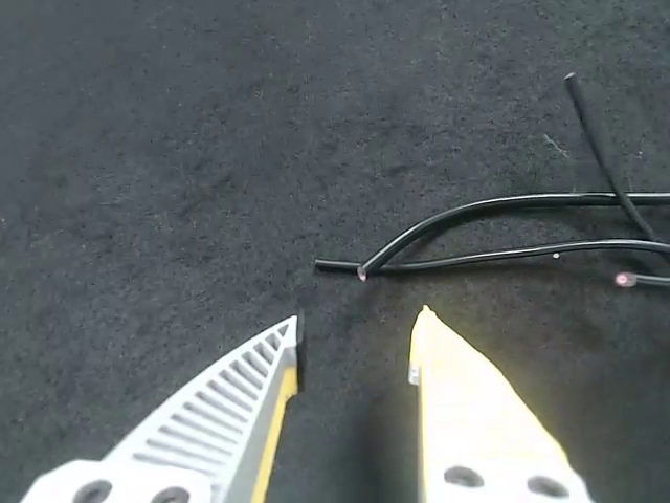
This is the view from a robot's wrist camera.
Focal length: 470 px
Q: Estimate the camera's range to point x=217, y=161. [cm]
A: ~19.3 centimeters
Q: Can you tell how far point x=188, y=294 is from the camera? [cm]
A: ~17.4 centimeters
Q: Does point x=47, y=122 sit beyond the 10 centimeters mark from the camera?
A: yep
